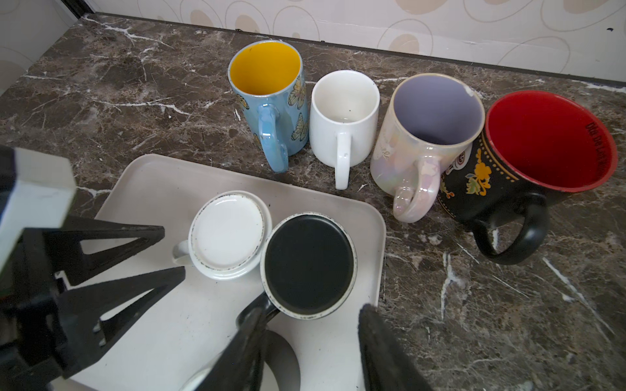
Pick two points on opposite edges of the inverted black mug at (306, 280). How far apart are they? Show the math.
Real span ~ 7.3 cm
Opposite edges: (260, 263), (348, 295)
Span in the image = sqrt((348 - 260)**2 + (295 - 263)**2) = 94 px
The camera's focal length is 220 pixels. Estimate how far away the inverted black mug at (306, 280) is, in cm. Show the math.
Depth = focal length * real span / span in the image = 220 * 7.3 / 94 = 17.1 cm
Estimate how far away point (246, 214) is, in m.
0.212
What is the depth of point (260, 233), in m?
0.205
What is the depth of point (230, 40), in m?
0.447
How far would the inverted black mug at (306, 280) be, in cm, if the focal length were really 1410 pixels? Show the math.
Depth = focal length * real span / span in the image = 1410 * 7.3 / 94 = 109.5 cm
